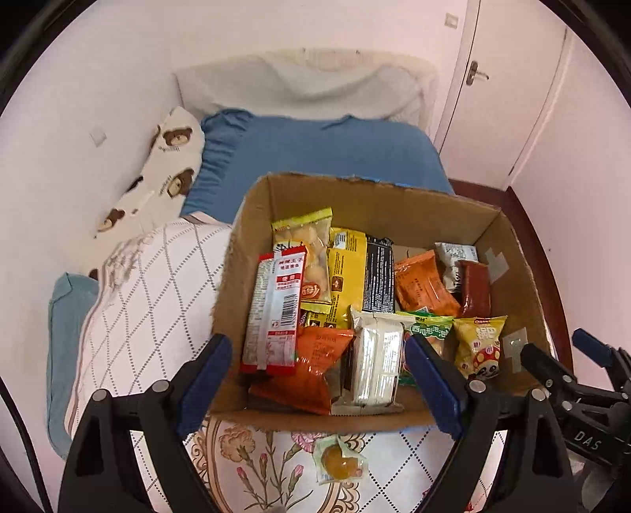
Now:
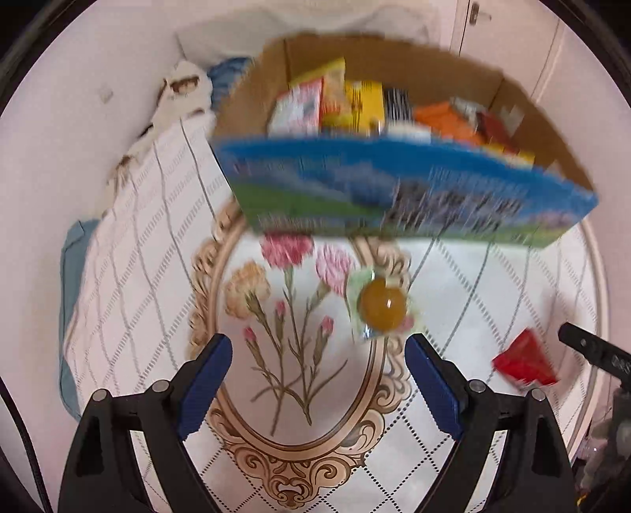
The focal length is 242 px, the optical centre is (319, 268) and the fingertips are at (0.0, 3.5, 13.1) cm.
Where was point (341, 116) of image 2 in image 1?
[320, 301]
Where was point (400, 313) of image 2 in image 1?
[353, 468]
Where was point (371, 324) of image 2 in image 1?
[331, 473]
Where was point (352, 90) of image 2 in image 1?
[335, 252]
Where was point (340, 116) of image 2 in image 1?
[319, 301]
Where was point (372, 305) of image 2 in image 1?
[333, 461]
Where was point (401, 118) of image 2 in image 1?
[380, 290]
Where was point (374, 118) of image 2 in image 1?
[351, 311]
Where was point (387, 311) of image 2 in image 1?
[343, 467]
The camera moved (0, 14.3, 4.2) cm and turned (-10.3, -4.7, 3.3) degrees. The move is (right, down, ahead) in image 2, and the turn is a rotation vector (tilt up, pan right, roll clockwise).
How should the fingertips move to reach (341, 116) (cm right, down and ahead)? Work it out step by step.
In image 1: (320, 301)
Lens distortion: too large to triangulate
Estimated depth ≈ 20.6 cm
Right of the camera ≈ 2.2 cm
Down from the camera ≈ -15.1 cm
From the fingertips = (right, down, depth) - fingertips = (2.2, -15.1, 20.6) - (0.0, 3.5, 13.1) = (2.2, -18.6, 7.5) cm
Between the fingers? no
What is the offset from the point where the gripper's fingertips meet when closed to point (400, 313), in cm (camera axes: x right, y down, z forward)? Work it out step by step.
In image 1: (353, 468)
Lens distortion: too large to triangulate
Estimated depth ≈ 17.1 cm
Right of the camera ≈ 6.1 cm
Down from the camera ≈ 3.4 cm
From the fingertips = (right, down, depth) - fingertips = (6.1, 3.4, 17.1) - (0.0, 3.5, 13.1) = (6.1, -0.1, 4.0) cm
Between the fingers? no
